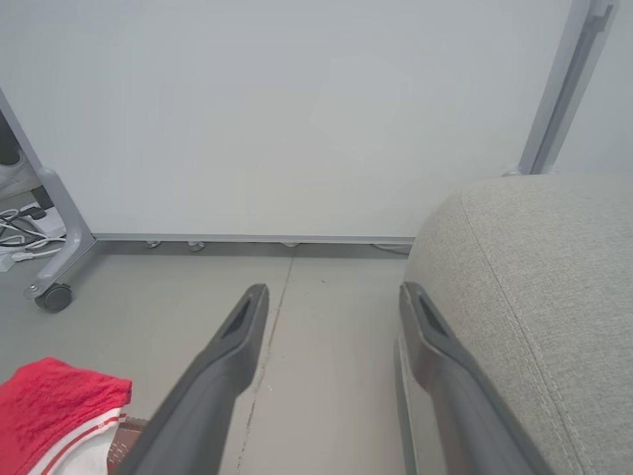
Input: What depth would a depth sensor at the camera report for the small wheel located at (54,299)?
Output: 66.2cm
Input: Depth reading at the white partition located at (270,118)?
Output: 57.5cm
Input: What depth does the camera see the spot at (322,64) at?
Output: 51.7cm
Input: How far does the camera sit from the spot at (523,404)?
Output: 17.9cm
Input: Which is closer to the camera if you compare the spot at (172,337) and the spot at (531,185)?
Output: the spot at (531,185)
Input: Next, the distance between the white partition located at (270,118) and the small wheel located at (54,299).
Output: 56.6cm
Input: Does the spot at (245,65) fall at a range of less than 80cm from the camera? True or false?
Output: true
